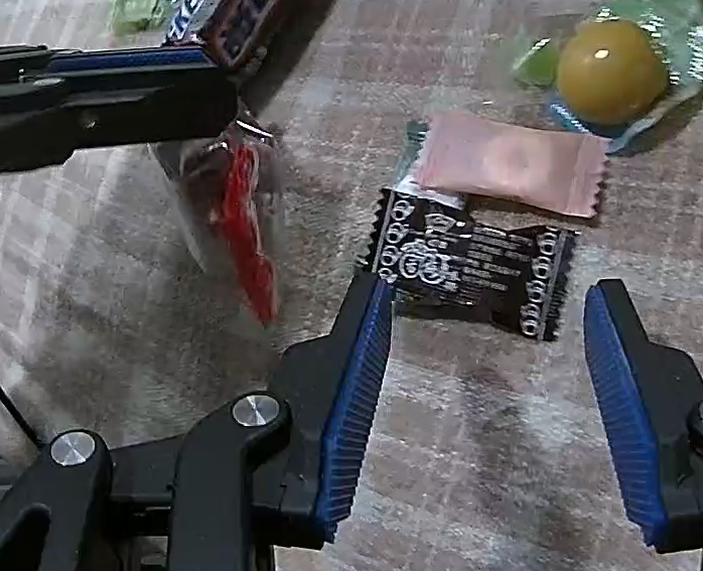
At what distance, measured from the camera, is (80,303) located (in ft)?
0.840

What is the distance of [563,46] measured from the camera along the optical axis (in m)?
0.153

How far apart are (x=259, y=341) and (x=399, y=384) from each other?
51 mm

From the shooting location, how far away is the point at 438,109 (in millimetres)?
173

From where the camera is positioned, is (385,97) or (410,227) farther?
(385,97)

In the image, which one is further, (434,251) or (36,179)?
(36,179)

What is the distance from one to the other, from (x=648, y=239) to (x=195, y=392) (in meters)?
0.155

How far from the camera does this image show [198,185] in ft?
0.620

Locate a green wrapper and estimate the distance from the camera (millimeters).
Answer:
(613,69), 131 millimeters

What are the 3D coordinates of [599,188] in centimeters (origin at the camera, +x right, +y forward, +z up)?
(6.1, 14.4, 2.3)

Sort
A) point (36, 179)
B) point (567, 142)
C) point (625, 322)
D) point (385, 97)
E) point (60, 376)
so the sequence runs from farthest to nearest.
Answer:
point (36, 179) > point (60, 376) > point (385, 97) > point (567, 142) > point (625, 322)

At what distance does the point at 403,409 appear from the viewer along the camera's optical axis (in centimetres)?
16.9

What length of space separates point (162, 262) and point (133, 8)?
0.126 meters

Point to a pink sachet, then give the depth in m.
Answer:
(513,165), 0.149 m

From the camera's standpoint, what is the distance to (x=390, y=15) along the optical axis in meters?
0.186

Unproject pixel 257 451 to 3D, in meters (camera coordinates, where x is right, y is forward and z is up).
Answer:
(-0.013, 0.082, -0.023)

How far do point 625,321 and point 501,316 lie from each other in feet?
0.171

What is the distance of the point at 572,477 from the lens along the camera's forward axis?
0.143 m

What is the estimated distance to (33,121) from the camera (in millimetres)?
121

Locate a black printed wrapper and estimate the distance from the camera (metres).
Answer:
(467, 266), 0.151 metres
